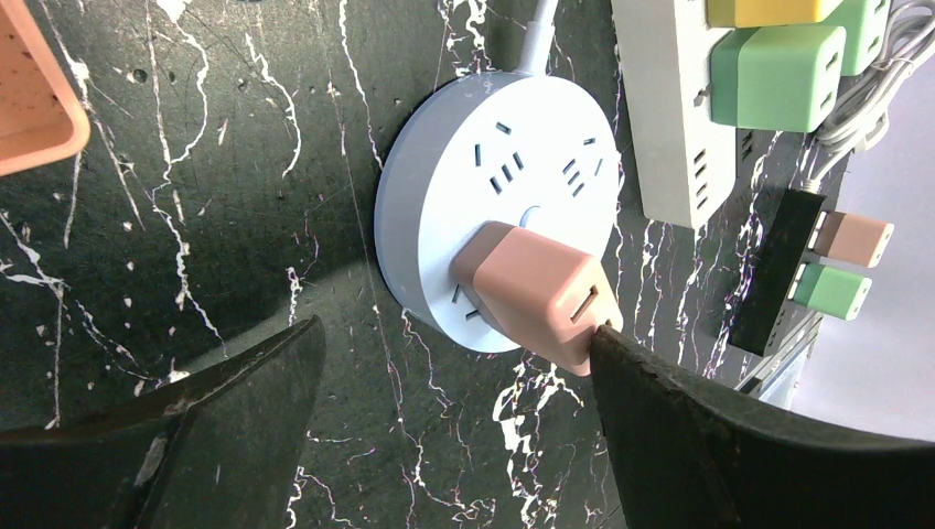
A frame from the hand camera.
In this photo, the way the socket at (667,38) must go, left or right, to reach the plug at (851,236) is right.
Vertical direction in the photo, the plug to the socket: up.
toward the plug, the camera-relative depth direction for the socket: farther
